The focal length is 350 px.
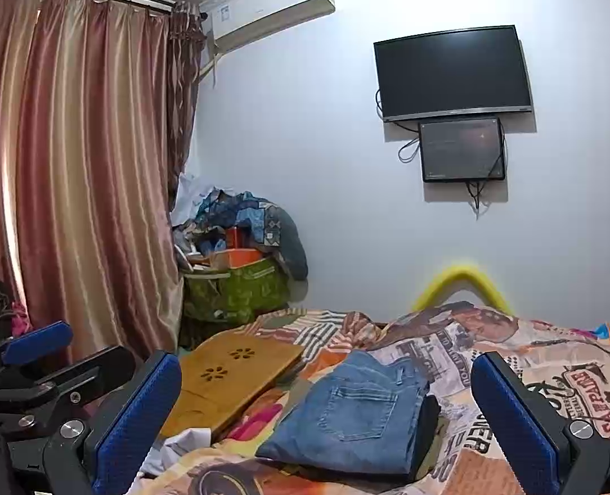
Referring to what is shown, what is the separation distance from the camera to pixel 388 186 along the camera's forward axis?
5.614ft

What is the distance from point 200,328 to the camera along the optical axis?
2.01 metres

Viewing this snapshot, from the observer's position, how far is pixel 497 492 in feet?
1.06

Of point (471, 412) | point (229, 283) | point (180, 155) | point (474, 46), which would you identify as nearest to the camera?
point (471, 412)

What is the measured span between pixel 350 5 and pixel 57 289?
2.11 metres

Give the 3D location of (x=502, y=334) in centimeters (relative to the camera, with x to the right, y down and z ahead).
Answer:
(50.4, 22.1, 76.6)

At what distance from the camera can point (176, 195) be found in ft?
6.95

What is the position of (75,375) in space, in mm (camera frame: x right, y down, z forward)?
(-99, 53, 117)

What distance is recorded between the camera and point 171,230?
1.98 metres

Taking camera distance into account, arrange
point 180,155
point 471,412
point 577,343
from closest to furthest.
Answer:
point 471,412
point 577,343
point 180,155

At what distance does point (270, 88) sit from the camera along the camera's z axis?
6.452ft

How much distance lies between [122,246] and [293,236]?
3.097 feet

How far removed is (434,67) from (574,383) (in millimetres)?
1459

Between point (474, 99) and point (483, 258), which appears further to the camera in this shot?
point (483, 258)

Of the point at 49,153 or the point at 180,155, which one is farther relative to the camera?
the point at 180,155

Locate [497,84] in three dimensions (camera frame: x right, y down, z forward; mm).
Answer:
(860, -754, 1275)

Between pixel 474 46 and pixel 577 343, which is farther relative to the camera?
pixel 474 46

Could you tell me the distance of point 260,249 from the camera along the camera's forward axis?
6.224 feet

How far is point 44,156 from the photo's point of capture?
130.9cm

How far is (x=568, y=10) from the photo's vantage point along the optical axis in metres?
1.02

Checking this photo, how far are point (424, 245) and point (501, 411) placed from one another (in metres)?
1.67

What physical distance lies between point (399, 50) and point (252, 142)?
3.417 ft

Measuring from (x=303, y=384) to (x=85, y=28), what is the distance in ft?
7.06
